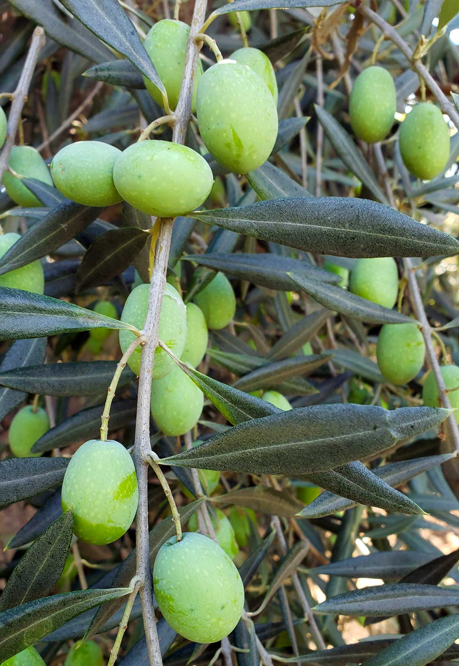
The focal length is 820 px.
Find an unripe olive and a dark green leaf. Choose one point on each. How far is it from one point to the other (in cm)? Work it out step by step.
Unripe olive: pixel (197, 588), depth: about 16.2 cm
Dark green leaf: pixel (309, 438), depth: about 16.2 cm
Offset across the image: about 3.7 cm
Depth offset = 16.2 - 16.2 = 0.0 cm
Total distance = sqrt(offset across the image^2 + depth offset^2) = sqrt(3.7^2 + 0.0^2) = 3.7 cm
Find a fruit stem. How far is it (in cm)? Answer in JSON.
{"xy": [115, 384], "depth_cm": 16.8}
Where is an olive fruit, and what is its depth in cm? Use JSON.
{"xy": [236, 116], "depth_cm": 18.3}
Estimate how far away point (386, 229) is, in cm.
18.2
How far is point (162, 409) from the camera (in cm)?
22.2
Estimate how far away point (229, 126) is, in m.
0.184
